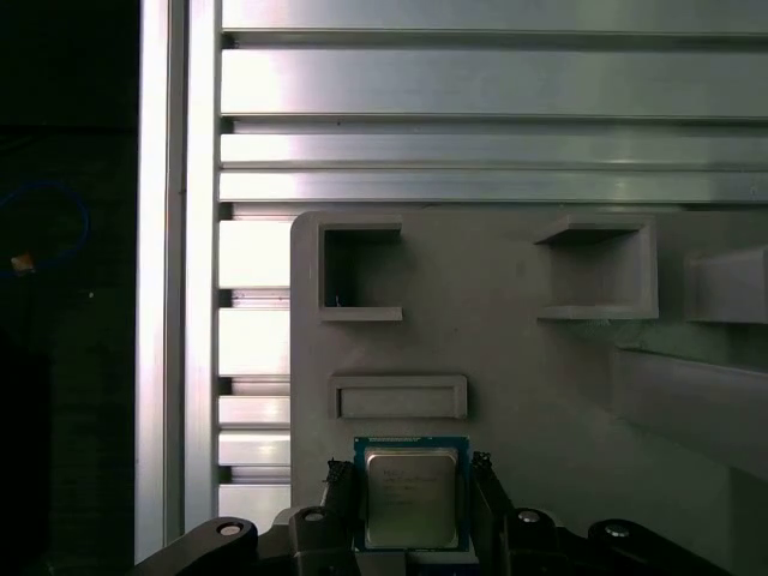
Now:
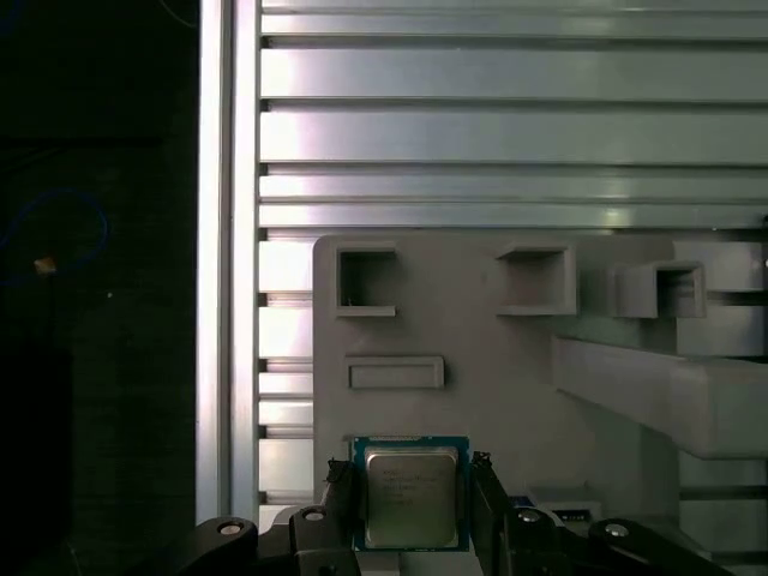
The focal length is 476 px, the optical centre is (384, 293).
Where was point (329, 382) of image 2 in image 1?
[311, 407]
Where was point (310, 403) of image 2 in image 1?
[286, 437]
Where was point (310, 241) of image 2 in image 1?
[287, 220]
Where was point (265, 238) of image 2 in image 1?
[229, 216]
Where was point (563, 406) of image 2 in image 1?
[625, 440]
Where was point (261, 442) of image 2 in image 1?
[221, 488]
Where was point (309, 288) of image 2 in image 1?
[286, 283]
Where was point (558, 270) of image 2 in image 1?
[629, 258]
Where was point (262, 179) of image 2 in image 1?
[223, 138]
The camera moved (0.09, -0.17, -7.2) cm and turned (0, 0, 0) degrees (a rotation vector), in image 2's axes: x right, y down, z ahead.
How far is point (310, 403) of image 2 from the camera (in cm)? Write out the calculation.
In image 1: (286, 437)
Lens distortion: small
With the camera's turn undone = (286, 437) rotated by (0, 0, 0) degrees = (286, 437)
Shift in y = 437 - 403 = 34 px
Pixels from centre = 437 - 293 = 144 px
Depth = (focal length × move down - pixels from centre × move ahead) / shift = (476 × (-0.17) - 144 × (-7.2)) / 34 = (-80.92 - (-1036.8)) / 34 = 955.88 / 34 = 28.1 cm
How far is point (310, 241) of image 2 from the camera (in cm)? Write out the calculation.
In image 1: (287, 220)
Lens distortion: small
With the camera's turn undone = (287, 220) rotated by (0, 0, 0) degrees = (287, 220)
Shift in x = 287 - 310 = -23 px
Pixels from centre = 287 - 384 = -97 px
Depth = (focal length × move right - pixels from centre × move ahead) / shift = (476 × 0.09 - (-97) × (-7.2)) / (-23) = (42.84 - 698.4) / (-23) = -655.56 / (-23) = 28.5 cm
